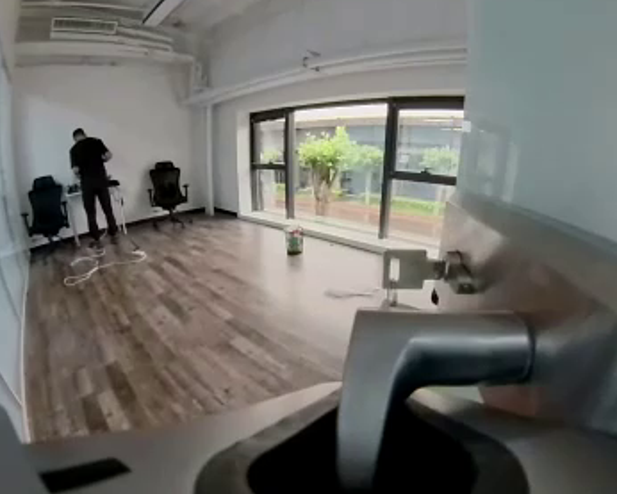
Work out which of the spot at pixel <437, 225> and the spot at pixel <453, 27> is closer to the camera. The spot at pixel <453, 27>.
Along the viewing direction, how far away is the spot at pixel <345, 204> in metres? 3.7m.
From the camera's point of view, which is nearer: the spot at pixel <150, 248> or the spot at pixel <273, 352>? The spot at pixel <273, 352>.
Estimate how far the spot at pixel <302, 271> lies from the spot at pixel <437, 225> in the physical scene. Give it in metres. 1.6m.
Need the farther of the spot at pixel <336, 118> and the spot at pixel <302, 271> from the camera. The spot at pixel <336, 118>.
